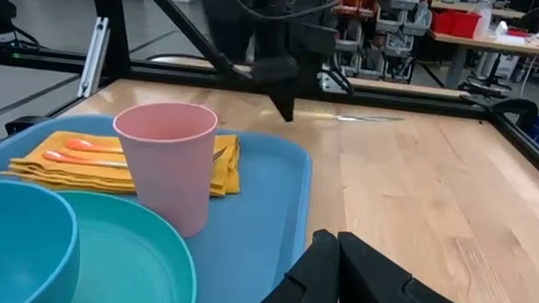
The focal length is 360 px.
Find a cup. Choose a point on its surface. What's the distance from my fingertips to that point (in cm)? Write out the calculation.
Where the fingertips would meet: pixel (333, 246), depth ≈ 10.9 cm
Cup: pixel (167, 130), depth ≈ 34.6 cm
Forward = object depth - fingertip depth = 34.6 - 10.9 = 23.7 cm
Right of the fingertips ≈ -13.6 cm
Down from the fingertips ≈ -7.1 cm
Distance = sqrt(forward^2 + right^2 + down^2) = sqrt(23.7^2 + (-13.6)^2 + (-7.1)^2) = 28.2 cm
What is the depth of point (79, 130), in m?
0.49
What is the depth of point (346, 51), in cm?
232.9
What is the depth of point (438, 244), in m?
0.38
